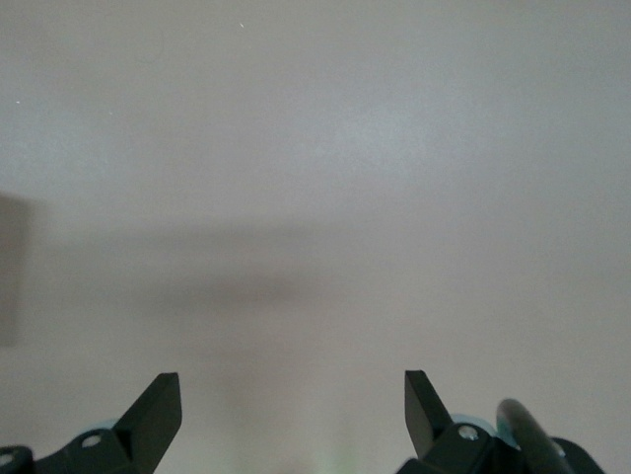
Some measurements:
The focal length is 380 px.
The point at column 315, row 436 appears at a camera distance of 67.1 centimeters.
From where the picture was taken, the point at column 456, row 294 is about 62.7 centimeters away.
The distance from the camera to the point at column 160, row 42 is 57.4 centimeters.
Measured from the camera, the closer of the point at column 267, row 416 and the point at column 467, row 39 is the point at column 467, row 39.
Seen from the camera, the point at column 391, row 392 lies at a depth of 65.5 centimeters.
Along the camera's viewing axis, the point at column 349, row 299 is 63.0 centimeters out.
